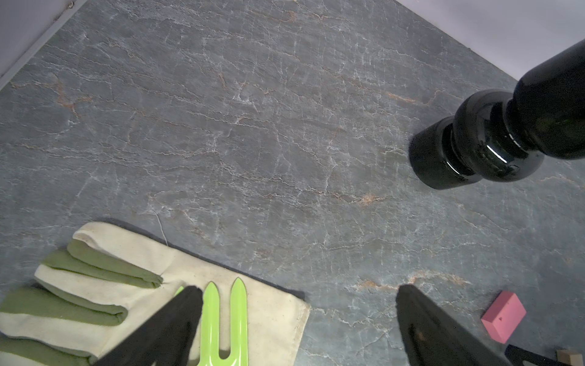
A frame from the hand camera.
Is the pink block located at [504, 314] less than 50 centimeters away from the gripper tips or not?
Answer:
yes
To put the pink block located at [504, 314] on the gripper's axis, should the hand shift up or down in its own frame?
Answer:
down
